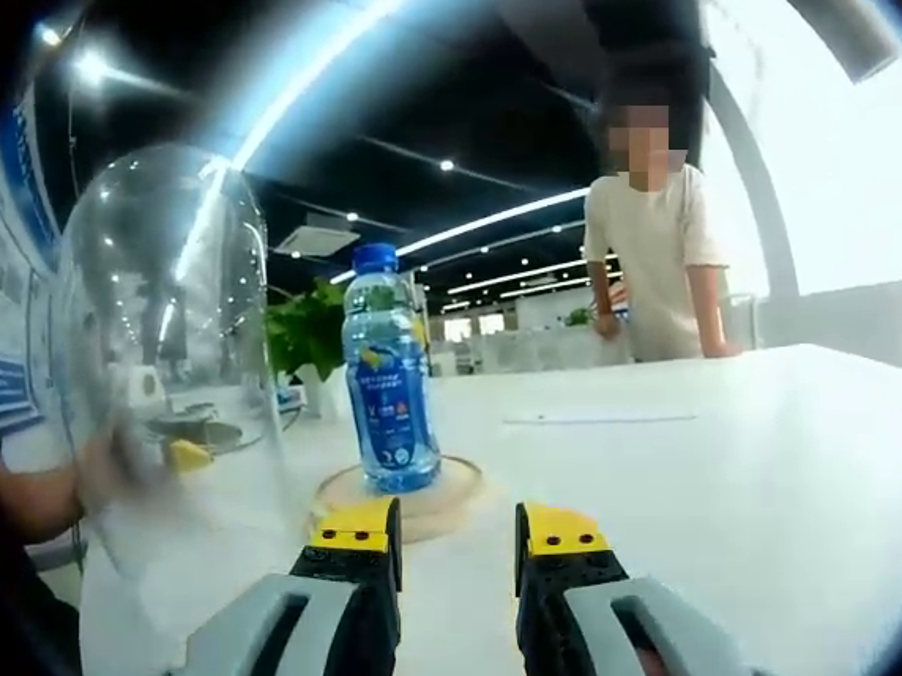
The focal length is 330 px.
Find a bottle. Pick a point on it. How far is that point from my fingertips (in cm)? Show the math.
Where the fingertips would meet: pixel (488, 476), depth ≈ 12.8 cm
Bottle: pixel (385, 355), depth ≈ 25.0 cm
Ahead = object depth - fingertip depth = 25.0 - 12.8 = 12.2 cm
Right of the fingertips ≈ -6.8 cm
Down from the fingertips ≈ -4.4 cm
Distance = √(ahead² + right² + down²) = √(12.2² + (-6.8)² + (-4.4)²) = 14.6 cm
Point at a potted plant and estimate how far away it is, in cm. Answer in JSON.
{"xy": [305, 323], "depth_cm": 64.5}
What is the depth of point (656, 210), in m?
0.868
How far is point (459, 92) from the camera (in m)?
2.230
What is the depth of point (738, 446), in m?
0.224
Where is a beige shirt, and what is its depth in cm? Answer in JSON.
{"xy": [658, 232], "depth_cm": 88.7}
